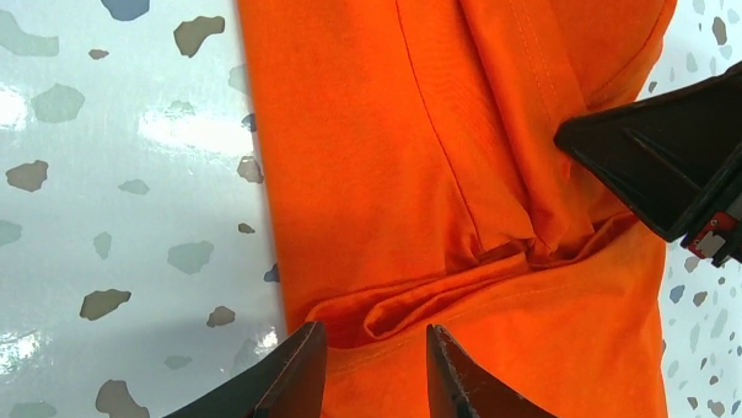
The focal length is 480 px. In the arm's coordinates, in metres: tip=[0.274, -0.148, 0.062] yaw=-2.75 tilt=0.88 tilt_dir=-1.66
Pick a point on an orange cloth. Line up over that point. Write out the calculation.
Orange cloth: pixel (415, 78)
Where the gripper would land: (322, 306)
Offset right in the picture ≈ 0.043 m
Offset up in the picture ≈ 0.094 m
Picture right, in the arm's axes = (cos(yaw), sin(yaw)) = (cos(-2.75), sin(-2.75)) = (-0.924, -0.382)
Picture up, in the arm's axes = (-sin(yaw), cos(yaw)) = (0.382, -0.924)
Move = offset right × picture right + offset up × picture up = 0.043 × (-0.924, -0.382) + 0.094 × (0.382, -0.924) = (-0.004, -0.103) m
Goal = tip + move = (0.274, -0.148) + (-0.004, -0.103) = (0.270, -0.251) m
Length of the move = √((-0.004)² + (-0.103)²) = 0.103 m
Lined up before the move (within 0.02 m)? 0.103 ≥ 0.02, so no
